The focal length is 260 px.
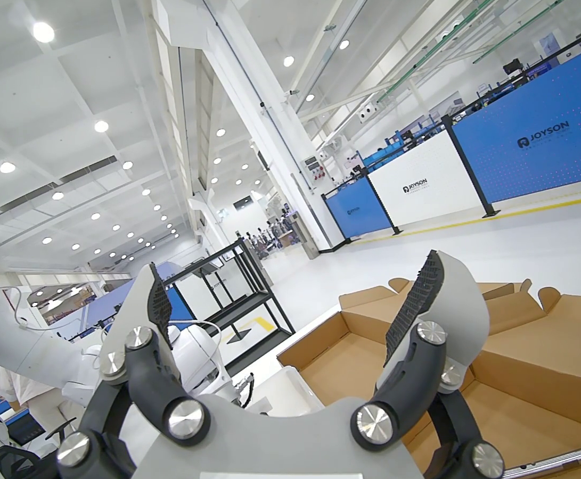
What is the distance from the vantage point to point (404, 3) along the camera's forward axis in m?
4.024

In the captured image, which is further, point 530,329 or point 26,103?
point 26,103

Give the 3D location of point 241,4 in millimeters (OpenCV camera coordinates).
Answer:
(-575, -2711, 2891)

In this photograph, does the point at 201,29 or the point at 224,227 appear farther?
the point at 224,227

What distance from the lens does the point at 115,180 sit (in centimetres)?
478.6

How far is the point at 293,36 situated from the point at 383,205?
116.80 inches

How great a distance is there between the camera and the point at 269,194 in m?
5.392

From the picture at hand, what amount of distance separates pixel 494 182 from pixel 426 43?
11.563 feet

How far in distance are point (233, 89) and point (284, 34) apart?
64.90 inches

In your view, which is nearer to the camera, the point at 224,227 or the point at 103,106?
the point at 103,106

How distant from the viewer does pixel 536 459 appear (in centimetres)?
23.8

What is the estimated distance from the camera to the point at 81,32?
2588 millimetres

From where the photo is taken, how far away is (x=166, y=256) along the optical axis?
5.488m

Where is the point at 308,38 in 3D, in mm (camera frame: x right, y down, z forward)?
(272, -3246, 4095)

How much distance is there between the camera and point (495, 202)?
2.459 meters

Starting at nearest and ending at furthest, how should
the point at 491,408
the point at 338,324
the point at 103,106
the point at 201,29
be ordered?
the point at 491,408 < the point at 338,324 < the point at 201,29 < the point at 103,106

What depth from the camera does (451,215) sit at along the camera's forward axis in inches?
113.61

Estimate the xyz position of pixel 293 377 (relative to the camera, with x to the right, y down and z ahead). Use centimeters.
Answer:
(0.3, 24.8, 45.7)

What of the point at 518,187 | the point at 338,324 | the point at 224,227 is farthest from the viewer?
the point at 224,227

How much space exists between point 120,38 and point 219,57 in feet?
4.062

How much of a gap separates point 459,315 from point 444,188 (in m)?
3.065

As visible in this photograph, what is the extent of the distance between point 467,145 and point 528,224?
0.920m

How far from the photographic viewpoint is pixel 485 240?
2.051m
